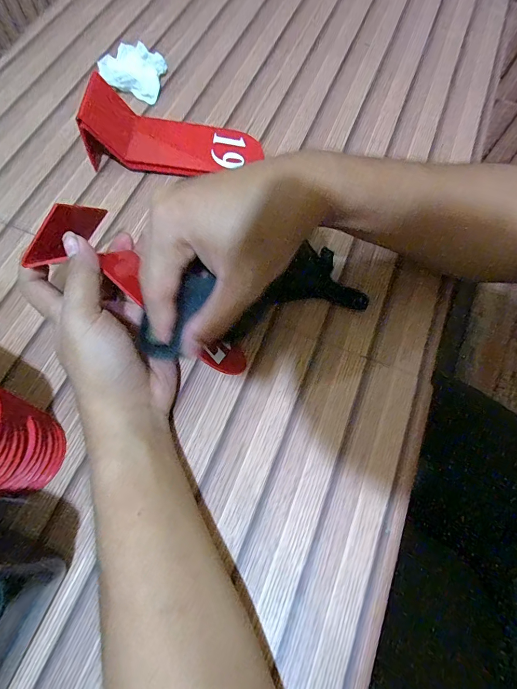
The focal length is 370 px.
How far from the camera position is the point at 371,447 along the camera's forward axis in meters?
0.276

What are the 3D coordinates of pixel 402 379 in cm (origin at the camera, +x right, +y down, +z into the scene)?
(11.6, 2.8, 29.5)

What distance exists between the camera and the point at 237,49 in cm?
44.4

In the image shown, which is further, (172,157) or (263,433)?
(172,157)

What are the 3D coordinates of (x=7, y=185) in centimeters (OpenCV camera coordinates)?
(-24.3, -15.4, 35.6)

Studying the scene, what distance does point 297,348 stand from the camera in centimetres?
30.3

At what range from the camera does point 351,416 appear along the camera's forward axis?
0.285 meters

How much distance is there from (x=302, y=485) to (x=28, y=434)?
18.7 centimetres

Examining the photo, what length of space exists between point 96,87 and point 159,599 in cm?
39.2

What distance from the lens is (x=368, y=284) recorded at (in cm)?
32.2

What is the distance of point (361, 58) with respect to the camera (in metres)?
0.431

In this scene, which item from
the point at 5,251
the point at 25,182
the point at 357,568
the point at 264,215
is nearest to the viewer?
the point at 264,215

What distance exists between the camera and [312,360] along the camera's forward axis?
11.84 inches

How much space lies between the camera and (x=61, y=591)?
23.5cm

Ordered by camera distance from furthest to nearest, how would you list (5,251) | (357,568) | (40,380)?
(5,251)
(40,380)
(357,568)

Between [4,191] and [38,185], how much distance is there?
3.0 cm

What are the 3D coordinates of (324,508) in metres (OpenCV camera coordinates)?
(0.046, 0.115, 0.258)

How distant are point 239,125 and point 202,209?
0.266 meters

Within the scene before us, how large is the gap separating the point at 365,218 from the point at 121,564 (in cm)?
24.9

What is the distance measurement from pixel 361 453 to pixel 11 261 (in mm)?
333

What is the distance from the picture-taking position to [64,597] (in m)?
0.233

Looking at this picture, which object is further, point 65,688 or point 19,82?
point 19,82

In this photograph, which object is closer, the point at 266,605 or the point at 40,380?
the point at 266,605
